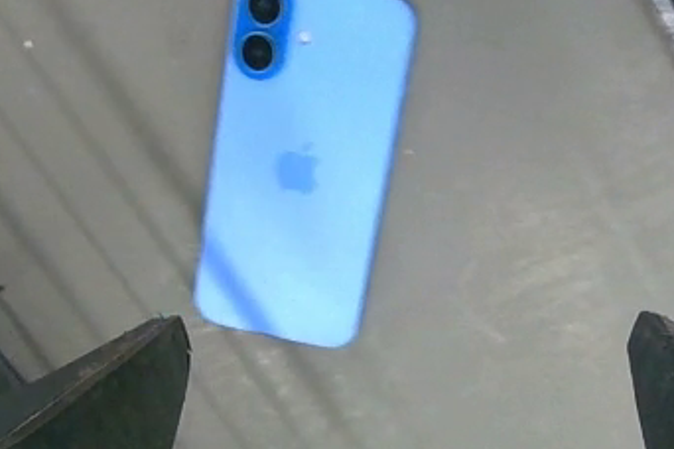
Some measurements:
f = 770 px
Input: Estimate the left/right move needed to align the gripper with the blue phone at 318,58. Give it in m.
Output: 0.035 meters to the left
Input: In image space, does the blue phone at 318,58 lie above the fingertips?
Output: Yes
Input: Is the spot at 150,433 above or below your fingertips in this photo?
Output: Below
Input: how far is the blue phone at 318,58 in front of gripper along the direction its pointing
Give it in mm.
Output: About 164 millimeters
